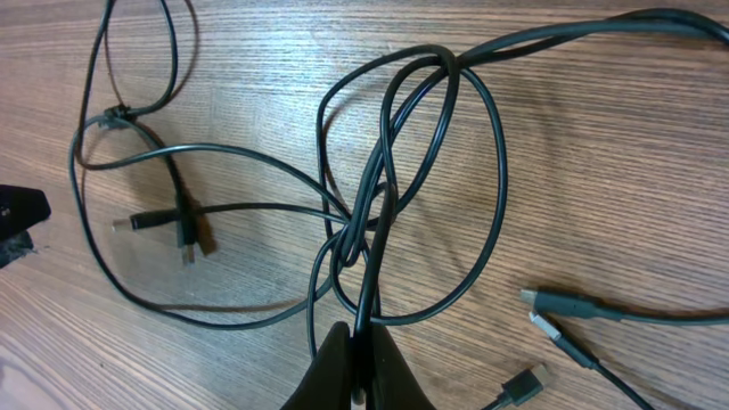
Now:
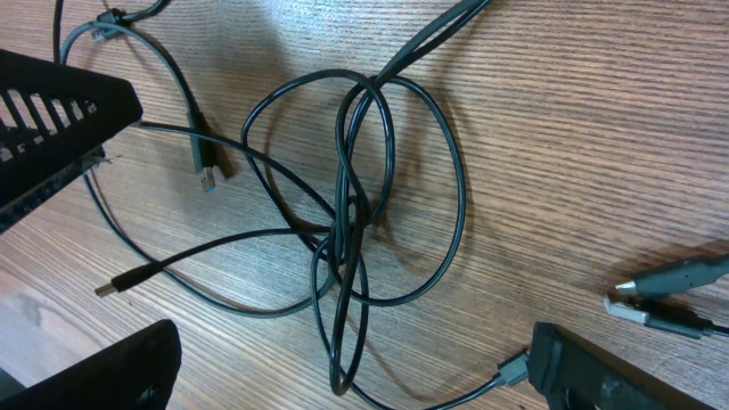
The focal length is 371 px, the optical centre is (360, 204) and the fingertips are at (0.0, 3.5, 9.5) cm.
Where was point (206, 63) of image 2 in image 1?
[196, 155]
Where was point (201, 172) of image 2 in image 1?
[182, 247]
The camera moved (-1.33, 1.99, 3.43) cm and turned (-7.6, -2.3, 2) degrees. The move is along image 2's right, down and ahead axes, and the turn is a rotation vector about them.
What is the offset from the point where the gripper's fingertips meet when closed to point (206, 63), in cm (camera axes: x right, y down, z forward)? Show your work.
In image 1: (196, 155)
Lens distortion: small
Corrected for the turn = (196, 155) rotated by (7.6, 2.3, -2) degrees = (207, 111)
Parallax in y = 111 - 63 = 48 px
Pixels from centre = 111 - 204 = -93 px
Depth = (focal length * move down - pixels from centre * move ahead) / parallax = (371 * 1.99 - (-93) * 3.43) / 48 = (738.29 - (-318.99)) / 48 = 1057.28 / 48 = 22.0 cm
Right of the camera ~ -9.3 cm
Down from the camera ~ -8.5 cm
From the fingertips = (right, down, depth) - fingertips = (-9.3, -8.5, 22.0) - (0.0, 3.5, 9.5) = (-9.3, -12.0, 12.5) cm
Between the fingers? no
